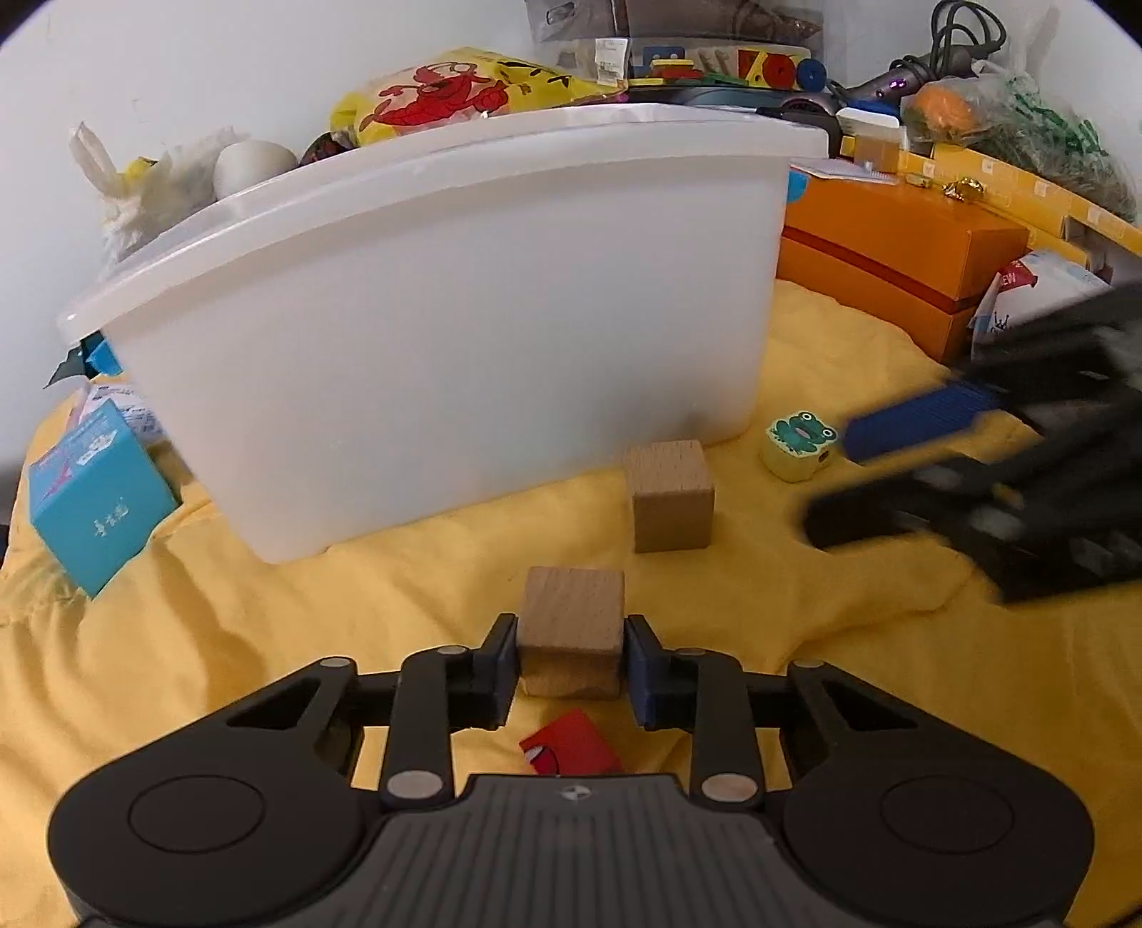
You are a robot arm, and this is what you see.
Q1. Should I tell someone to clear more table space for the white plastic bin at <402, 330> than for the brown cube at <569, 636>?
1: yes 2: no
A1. 1

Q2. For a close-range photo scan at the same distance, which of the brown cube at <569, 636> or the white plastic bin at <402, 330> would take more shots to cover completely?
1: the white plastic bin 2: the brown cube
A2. 1

